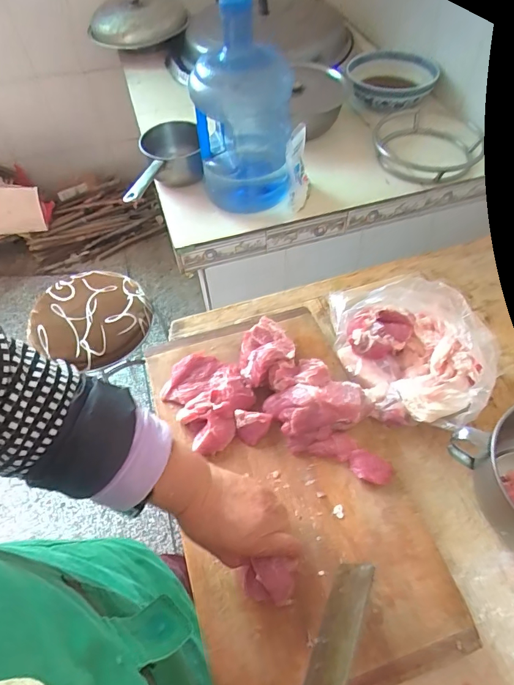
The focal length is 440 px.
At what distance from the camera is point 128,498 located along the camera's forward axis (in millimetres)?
354

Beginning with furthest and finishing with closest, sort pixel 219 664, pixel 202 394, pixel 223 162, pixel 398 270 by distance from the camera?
pixel 223 162
pixel 398 270
pixel 202 394
pixel 219 664

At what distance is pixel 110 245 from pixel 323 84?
116.1cm

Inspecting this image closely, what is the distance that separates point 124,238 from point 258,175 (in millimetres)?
1118

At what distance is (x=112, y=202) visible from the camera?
191.4 cm

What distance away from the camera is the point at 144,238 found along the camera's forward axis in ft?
6.273

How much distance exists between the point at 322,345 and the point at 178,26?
139.4 centimetres

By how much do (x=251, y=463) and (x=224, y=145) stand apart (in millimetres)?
709

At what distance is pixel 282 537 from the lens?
402mm

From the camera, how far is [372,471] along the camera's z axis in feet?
1.552

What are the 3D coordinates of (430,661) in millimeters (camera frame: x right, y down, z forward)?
(152, 281, 383)

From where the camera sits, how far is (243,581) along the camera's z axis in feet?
1.397

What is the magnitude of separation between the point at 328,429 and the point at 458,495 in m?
0.169

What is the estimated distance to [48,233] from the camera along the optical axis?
1.866 meters

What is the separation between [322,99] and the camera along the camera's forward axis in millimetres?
1112

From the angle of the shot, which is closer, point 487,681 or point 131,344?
point 487,681

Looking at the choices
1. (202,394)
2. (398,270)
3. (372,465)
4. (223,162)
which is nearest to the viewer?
(372,465)

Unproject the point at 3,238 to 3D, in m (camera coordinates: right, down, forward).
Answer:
(-1.068, -0.439, 1.834)

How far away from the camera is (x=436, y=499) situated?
0.507 m

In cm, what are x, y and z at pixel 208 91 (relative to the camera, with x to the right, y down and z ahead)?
(-9.1, -47.5, 82.4)

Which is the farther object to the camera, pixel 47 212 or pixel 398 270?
pixel 47 212

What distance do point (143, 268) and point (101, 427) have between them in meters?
1.588

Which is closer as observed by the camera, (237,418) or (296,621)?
(296,621)
